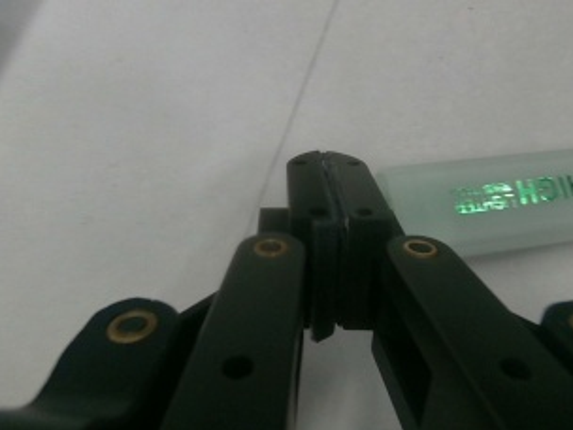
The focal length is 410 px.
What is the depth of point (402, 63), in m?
0.125
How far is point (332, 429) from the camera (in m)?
0.099
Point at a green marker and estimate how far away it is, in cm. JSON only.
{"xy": [492, 204], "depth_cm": 10.2}
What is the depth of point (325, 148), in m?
0.117
